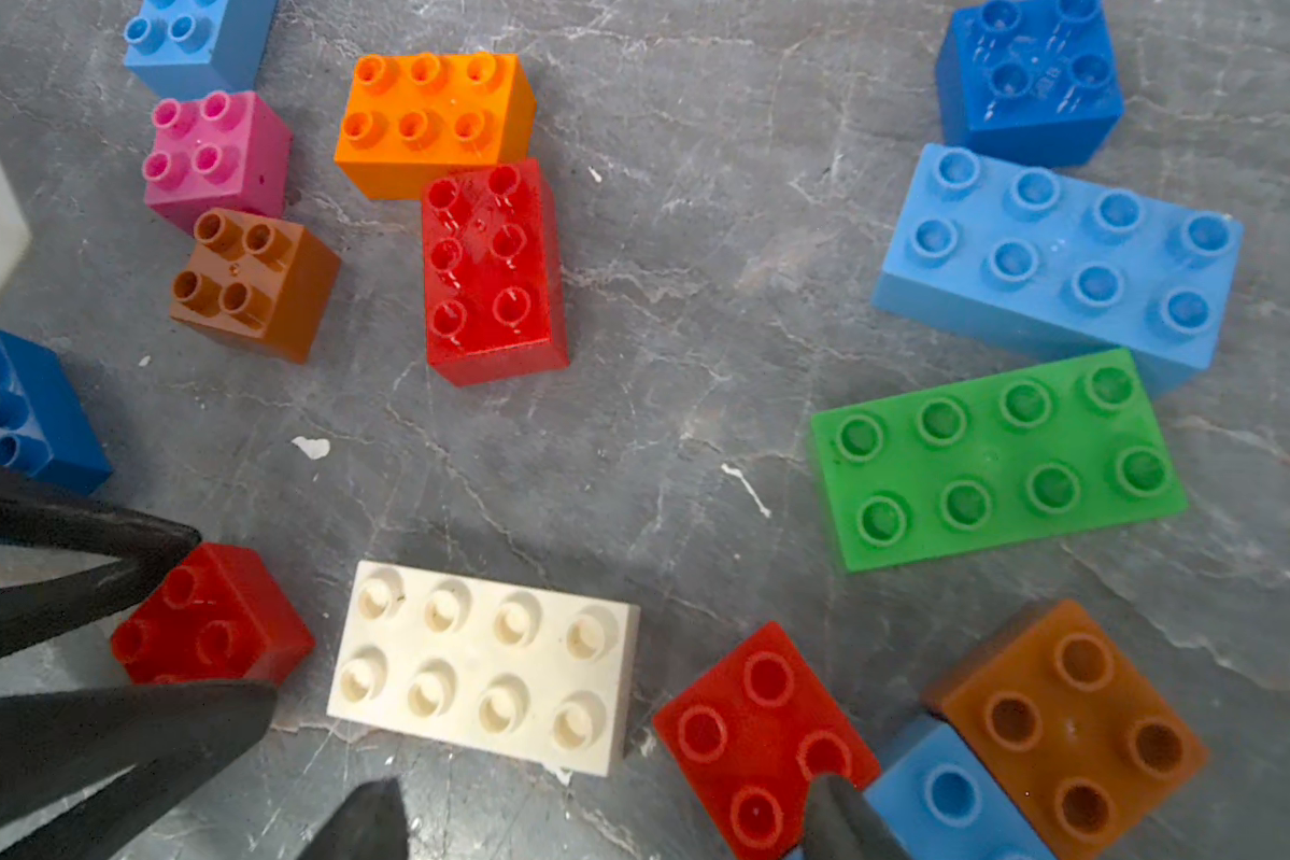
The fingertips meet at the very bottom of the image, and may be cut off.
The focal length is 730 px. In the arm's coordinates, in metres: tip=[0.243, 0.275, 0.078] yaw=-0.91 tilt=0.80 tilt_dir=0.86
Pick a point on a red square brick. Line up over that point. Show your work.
Red square brick: at (752, 719)
Where the gripper would land: (669, 752)
Gap right in the image ≈ 0.018 m
Gap up in the image ≈ 0.007 m
Image right, in the arm's axes = (cos(yaw), sin(yaw)) = (cos(-0.91), sin(-0.91)) = (0.614, -0.790)
Image up, in the arm's axes = (-sin(yaw), cos(yaw)) = (0.790, 0.614)
Move = gap right × image right + gap up × image up = 0.018 × (0.614, -0.790) + 0.007 × (0.790, 0.614) = (0.017, -0.010) m
New position = tip + move = (0.243, 0.275) + (0.017, -0.010) = (0.260, 0.265) m
Distance to move = √(0.017² + (-0.010)²) = 0.01972 m
Lined up to begin with (within 0.02 m)? 0.01972 < 0.02, so yes
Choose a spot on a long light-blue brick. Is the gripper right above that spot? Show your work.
Long light-blue brick: at (1064, 262)
Where the gripper would land: (669, 752)
Gap right in the image ≈ 0.088 m
Gap up in the image ≈ 0.091 m
Image right, in the arm's axes = (cos(yaw), sin(yaw)) = (cos(-0.91), sin(-0.91)) = (0.614, -0.790)
Image up, in the arm's axes = (-sin(yaw), cos(yaw)) = (0.790, 0.614)
Move = gap right × image right + gap up × image up = 0.088 × (0.614, -0.790) + 0.091 × (0.790, 0.614) = (0.126, -0.014) m
New position = tip + move = (0.243, 0.275) + (0.126, -0.014) = (0.369, 0.261) m
Distance to move = √(0.126² + (-0.014)²) = 0.127 m
Lined up (within 0.02 m)? 0.127 ≥ 0.02, so no
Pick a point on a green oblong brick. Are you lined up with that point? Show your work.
Green oblong brick: at (994, 455)
Where the gripper would land: (669, 752)
Gap right in the image ≈ 0.069 m
Gap up in the image ≈ 0.054 m
Image right, in the arm's axes = (cos(yaw), sin(yaw)) = (cos(-0.91), sin(-0.91)) = (0.614, -0.790)
Image up, in the arm's axes = (-sin(yaw), cos(yaw)) = (0.790, 0.614)
Move = gap right × image right + gap up × image up = 0.069 × (0.614, -0.790) + 0.054 × (0.790, 0.614) = (0.085, -0.021) m
New position = tip + move = (0.243, 0.275) + (0.085, -0.021) = (0.328, 0.254) m
Distance to move = √(0.085² + (-0.021)²) = 0.088 m
Lined up (within 0.02 m)? 0.088 ≥ 0.02, so no
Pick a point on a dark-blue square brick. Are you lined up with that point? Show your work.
Dark-blue square brick: at (1032, 73)
Where the gripper would land: (669, 752)
Gap right in the image ≈ 0.087 m
Gap up in the image ≈ 0.133 m
Image right, in the arm's axes = (cos(yaw), sin(yaw)) = (cos(-0.91), sin(-0.91)) = (0.614, -0.790)
Image up, in the arm's axes = (-sin(yaw), cos(yaw)) = (0.790, 0.614)
Move = gap right × image right + gap up × image up = 0.087 × (0.614, -0.790) + 0.133 × (0.790, 0.614) = (0.158, 0.013) m
New position = tip + move = (0.243, 0.275) + (0.158, 0.013) = (0.401, 0.288) m
Distance to move = √(0.158² + 0.013²) = 0.159 m
Lined up (within 0.02 m)? 0.159 ≥ 0.02, so no
